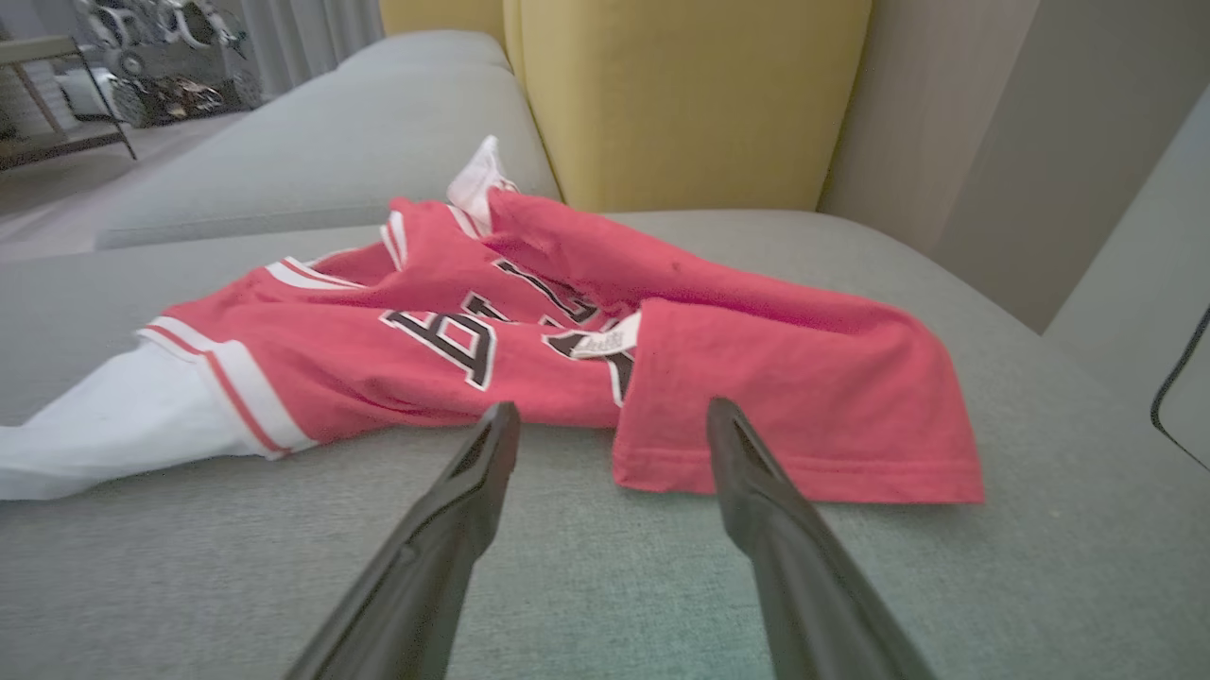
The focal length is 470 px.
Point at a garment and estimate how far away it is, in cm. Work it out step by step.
Location: (514, 300)
Opposite edges: (229, 284), (942, 346)
Apparent size = √((942 − 229)² + (346 − 284)²) = 716 px
Actual size ≈ 37.7 cm
Distance from the camera = focal length × actual size / apparent size = 470 × 37.7 / 716 = 24.7 cm
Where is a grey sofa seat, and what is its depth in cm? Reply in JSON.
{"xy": [178, 572], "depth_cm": 15.3}
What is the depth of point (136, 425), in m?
0.17
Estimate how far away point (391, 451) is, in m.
0.19
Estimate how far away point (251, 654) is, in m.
0.14
